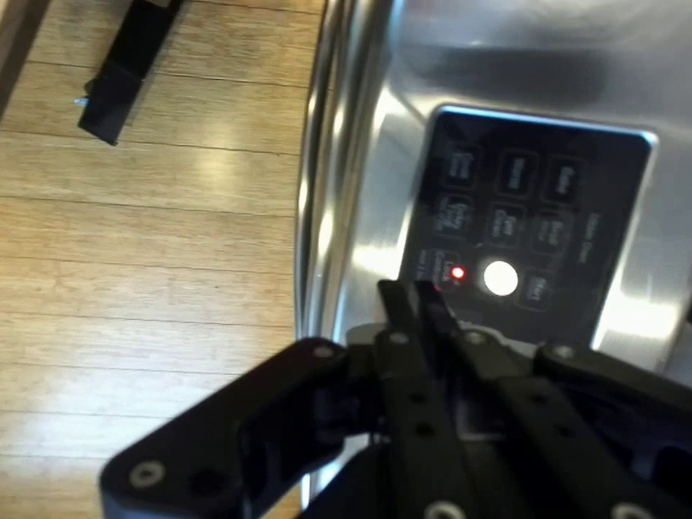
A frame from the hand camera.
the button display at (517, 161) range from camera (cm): 22.7
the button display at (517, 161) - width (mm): 15
